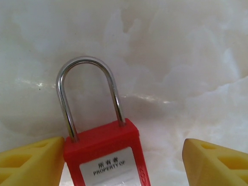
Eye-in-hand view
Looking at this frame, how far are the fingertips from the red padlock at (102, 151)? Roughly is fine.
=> 15 millimetres
